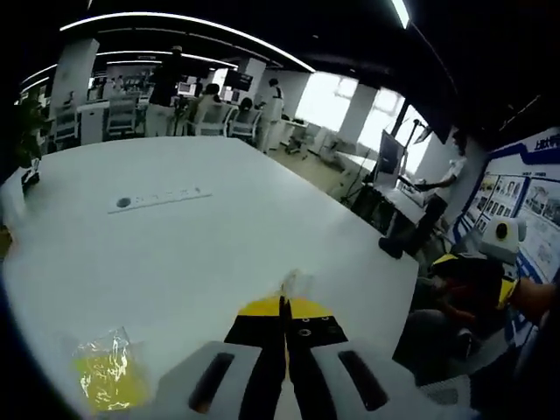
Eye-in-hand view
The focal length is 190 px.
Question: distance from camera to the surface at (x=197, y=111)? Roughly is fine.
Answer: Roughly 196 centimetres.

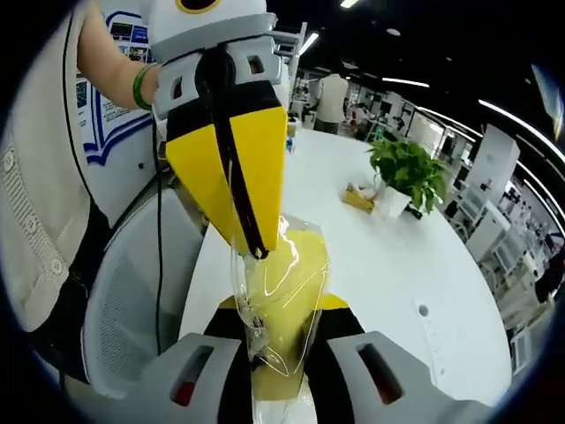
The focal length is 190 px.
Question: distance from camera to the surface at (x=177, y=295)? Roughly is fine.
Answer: Roughly 34 centimetres.

